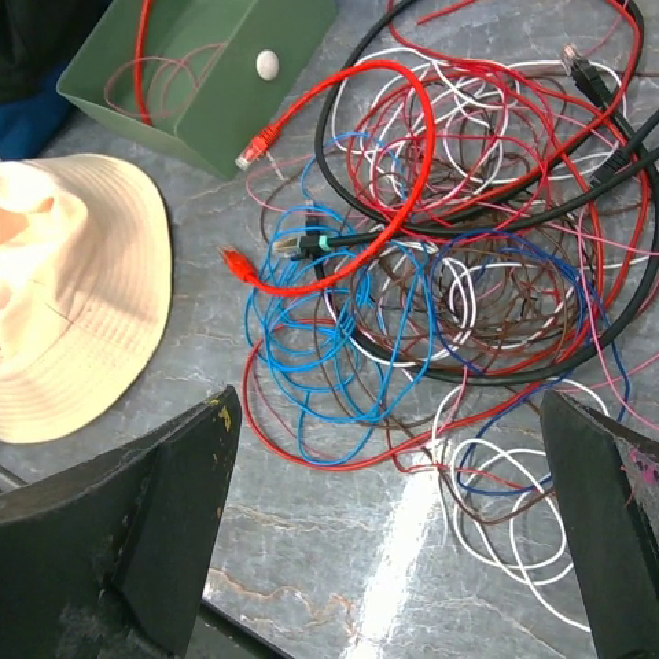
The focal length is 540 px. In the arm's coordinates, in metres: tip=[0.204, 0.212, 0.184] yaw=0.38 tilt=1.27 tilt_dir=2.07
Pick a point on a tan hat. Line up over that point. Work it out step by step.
Tan hat: pixel (65, 240)
Where the gripper would land: (507, 472)
Offset right in the picture: about -0.295 m
Offset up in the picture: about 0.173 m
Picture right, in the arm's axes = (cos(yaw), sin(yaw)) = (cos(0.38), sin(0.38)) = (0.929, 0.371)
Picture up, in the arm's axes = (-sin(yaw), cos(yaw)) = (-0.371, 0.929)
Move = offset right * picture right + offset up * picture up = -0.295 * (0.929, 0.371) + 0.173 * (-0.371, 0.929) = (-0.338, 0.051) m
New position = tip + move = (0.204, 0.212) + (-0.338, 0.051) = (-0.134, 0.263) m
Length of the move = sqrt((-0.338)^2 + 0.051^2) = 0.342 m
Lined up before moving (within 0.02 m)? 0.342 >= 0.02, so no
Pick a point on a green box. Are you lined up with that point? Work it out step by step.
Green box: pixel (212, 116)
Where the gripper would land: (507, 472)
Offset right in the picture: about -0.191 m
Offset up in the picture: about 0.270 m
Picture right, in the arm's axes = (cos(yaw), sin(yaw)) = (cos(0.38), sin(0.38)) = (0.929, 0.371)
Picture up, in the arm's axes = (-sin(yaw), cos(yaw)) = (-0.371, 0.929)
Move = offset right * picture right + offset up * picture up = -0.191 * (0.929, 0.371) + 0.270 * (-0.371, 0.929) = (-0.278, 0.180) m
New position = tip + move = (0.204, 0.212) + (-0.278, 0.180) = (-0.074, 0.392) m
Length of the move = sqrt((-0.278)^2 + 0.180^2) = 0.331 m
Lined up (within 0.02 m)? 0.331 >= 0.02, so no
